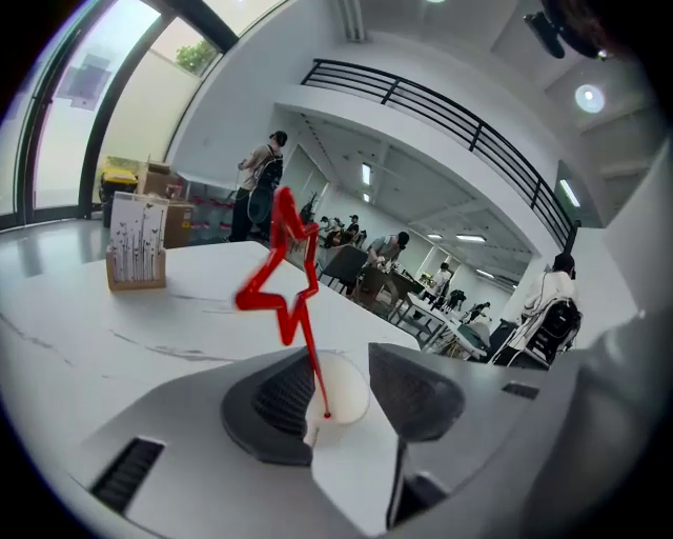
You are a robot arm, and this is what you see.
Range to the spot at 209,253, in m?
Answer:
0.356 metres
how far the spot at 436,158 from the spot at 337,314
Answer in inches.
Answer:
96.3 inches
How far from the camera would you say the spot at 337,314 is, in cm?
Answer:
42.9 centimetres
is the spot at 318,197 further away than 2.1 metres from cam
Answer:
yes
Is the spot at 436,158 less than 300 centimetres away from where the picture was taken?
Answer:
yes
